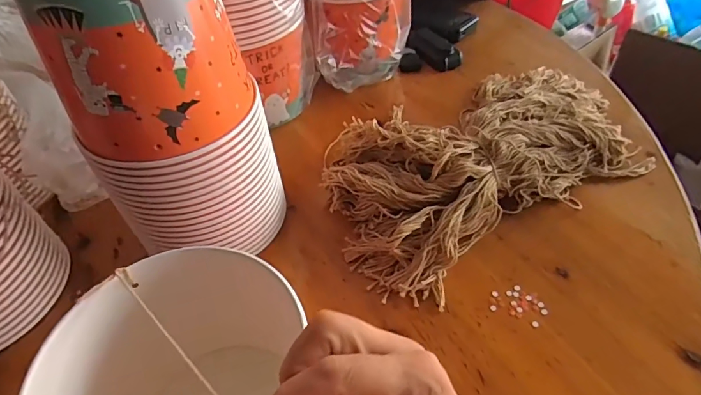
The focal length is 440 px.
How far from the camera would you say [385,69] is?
655 millimetres

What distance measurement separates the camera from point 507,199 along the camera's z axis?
0.487 metres

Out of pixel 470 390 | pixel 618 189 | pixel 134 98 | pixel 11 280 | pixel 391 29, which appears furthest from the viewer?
pixel 391 29

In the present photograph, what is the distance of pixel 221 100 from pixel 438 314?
0.270 meters

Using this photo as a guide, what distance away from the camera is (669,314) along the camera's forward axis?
39.0cm

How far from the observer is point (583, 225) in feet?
1.529

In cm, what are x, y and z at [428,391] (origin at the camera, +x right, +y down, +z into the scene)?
(3.3, 8.1, 18.3)

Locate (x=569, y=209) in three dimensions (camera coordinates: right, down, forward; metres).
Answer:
(0.242, 0.013, 0.482)

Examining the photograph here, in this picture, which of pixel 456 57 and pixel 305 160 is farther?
pixel 456 57

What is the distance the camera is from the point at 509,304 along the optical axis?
41.2 centimetres

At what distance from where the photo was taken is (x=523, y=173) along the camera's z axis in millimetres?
477

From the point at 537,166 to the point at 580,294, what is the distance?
0.467 feet

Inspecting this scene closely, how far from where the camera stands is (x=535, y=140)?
0.492m

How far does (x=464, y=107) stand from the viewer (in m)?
0.620

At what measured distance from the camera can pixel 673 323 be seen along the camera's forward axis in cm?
38.5

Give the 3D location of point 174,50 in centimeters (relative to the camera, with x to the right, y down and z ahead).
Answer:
(-12.3, -10.2, 30.5)

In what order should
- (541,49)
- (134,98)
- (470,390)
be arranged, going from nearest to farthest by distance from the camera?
1. (134,98)
2. (470,390)
3. (541,49)

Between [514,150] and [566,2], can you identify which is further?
[566,2]

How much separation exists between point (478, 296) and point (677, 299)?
0.178 meters

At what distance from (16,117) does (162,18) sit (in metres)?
0.332

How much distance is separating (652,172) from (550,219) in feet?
0.520

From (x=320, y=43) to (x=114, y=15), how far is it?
1.149 feet

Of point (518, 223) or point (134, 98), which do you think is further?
point (518, 223)
